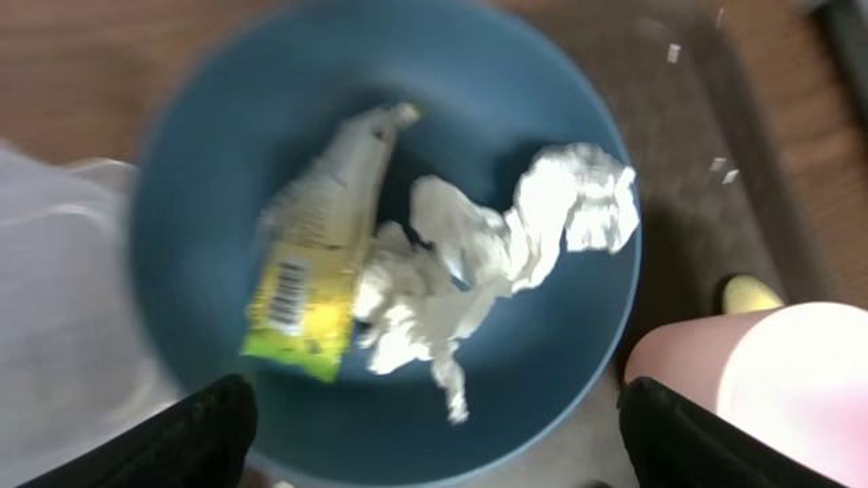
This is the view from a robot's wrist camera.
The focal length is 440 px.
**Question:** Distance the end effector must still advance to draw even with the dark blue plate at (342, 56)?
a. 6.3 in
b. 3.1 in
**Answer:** a

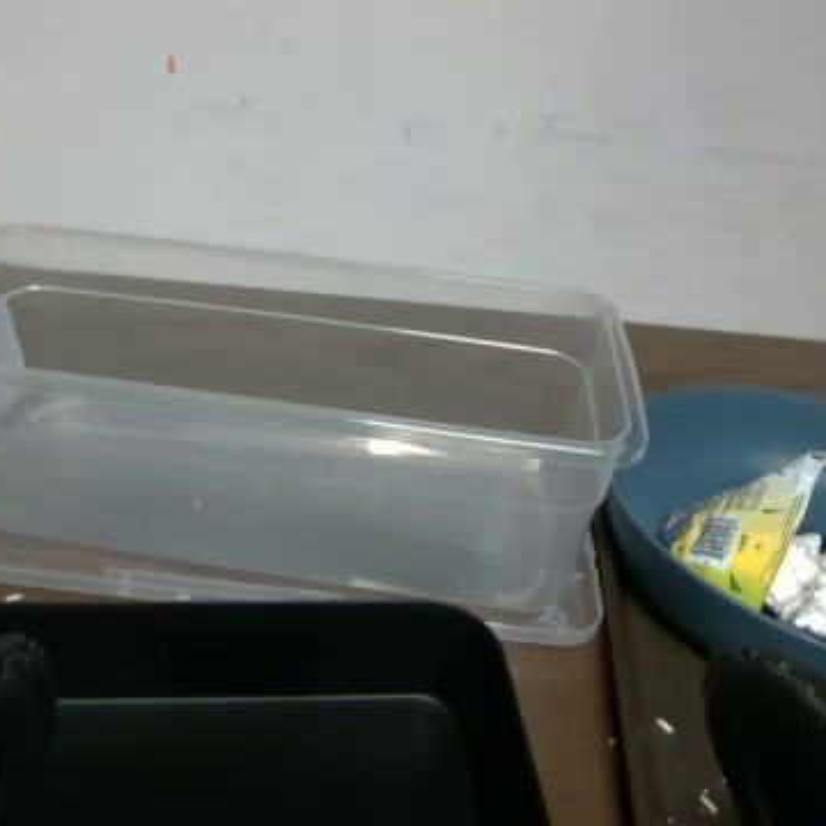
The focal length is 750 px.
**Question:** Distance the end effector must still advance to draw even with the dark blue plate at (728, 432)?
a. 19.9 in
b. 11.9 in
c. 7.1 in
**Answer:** b

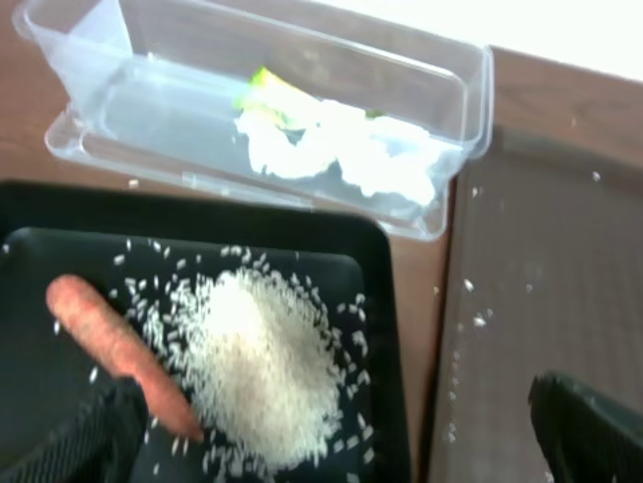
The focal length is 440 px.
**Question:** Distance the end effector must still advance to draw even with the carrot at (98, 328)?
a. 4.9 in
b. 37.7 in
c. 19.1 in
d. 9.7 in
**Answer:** a

